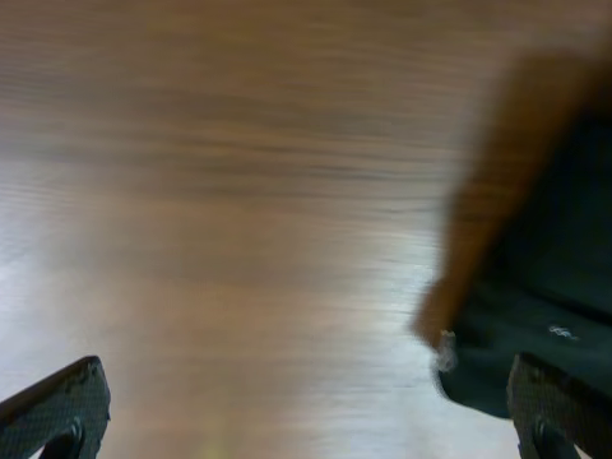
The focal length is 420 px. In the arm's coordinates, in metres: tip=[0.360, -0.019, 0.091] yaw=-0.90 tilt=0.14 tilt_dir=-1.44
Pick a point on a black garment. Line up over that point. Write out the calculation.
Black garment: at (592, 297)
Going straight down, the gripper lands at: (280, 189)
Offset right in the picture ≈ 0.126 m
Offset up in the picture ≈ -0.032 m
Picture right, in the arm's axes = (cos(yaw), sin(yaw)) = (cos(-0.90), sin(-0.90)) = (0.622, -0.783)
Picture up, in the arm's axes = (-sin(yaw), cos(yaw)) = (0.783, 0.622)
Move = offset right × picture right + offset up × picture up = 0.126 × (0.622, -0.783) + (-0.032) × (0.783, 0.622) = (0.053, -0.119) m
Goal = tip + move = (0.360, -0.019) + (0.053, -0.119) = (0.413, -0.138) m
Length of the move = √(0.053² + (-0.119)²) = 0.130 m
Lined up to begin with (within 0.02 m)? 0.130 ≥ 0.02, so no
